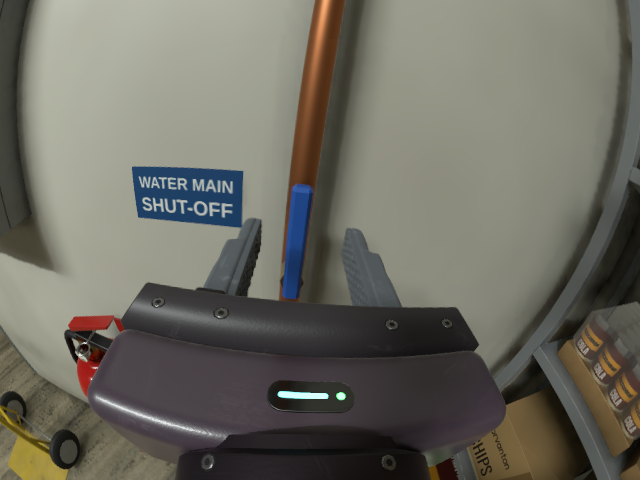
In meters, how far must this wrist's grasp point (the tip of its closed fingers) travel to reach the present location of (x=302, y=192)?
0.04

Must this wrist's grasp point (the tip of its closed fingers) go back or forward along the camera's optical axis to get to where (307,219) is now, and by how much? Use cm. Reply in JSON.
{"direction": "forward", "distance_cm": 3.5}

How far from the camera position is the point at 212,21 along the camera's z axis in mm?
178

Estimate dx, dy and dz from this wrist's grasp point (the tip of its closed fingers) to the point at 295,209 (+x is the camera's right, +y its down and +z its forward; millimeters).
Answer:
(-8, -21, 29)

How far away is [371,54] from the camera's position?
207 mm

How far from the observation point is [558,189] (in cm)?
28.4

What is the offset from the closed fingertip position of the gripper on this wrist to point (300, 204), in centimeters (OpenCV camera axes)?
(-0.4, -2.5, 2.7)

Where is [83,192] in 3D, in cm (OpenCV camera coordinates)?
(-34.1, -6.9, 25.3)

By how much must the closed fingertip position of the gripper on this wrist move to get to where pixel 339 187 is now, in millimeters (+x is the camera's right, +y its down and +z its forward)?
(33, -56, 115)

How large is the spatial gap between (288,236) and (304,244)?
1.5cm

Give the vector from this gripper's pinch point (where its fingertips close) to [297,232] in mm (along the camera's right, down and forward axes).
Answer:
(-7, -4, 39)

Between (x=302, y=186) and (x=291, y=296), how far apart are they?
10.4cm

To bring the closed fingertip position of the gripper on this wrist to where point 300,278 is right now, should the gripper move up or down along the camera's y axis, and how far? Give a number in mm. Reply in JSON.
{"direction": "down", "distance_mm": 37}

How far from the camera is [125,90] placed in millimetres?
200

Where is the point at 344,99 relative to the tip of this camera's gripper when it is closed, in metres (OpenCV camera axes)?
(0.036, -0.140, 0.068)

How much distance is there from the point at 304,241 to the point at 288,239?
1.3 cm

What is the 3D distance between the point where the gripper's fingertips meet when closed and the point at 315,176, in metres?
0.08

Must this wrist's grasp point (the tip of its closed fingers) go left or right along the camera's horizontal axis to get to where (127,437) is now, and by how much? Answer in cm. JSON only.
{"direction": "left", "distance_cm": 3.9}

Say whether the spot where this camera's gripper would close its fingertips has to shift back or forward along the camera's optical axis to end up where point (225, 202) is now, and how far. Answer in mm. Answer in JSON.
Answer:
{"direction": "forward", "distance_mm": 116}

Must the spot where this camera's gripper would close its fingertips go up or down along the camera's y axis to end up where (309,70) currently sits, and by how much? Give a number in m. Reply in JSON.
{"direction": "up", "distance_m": 0.134}
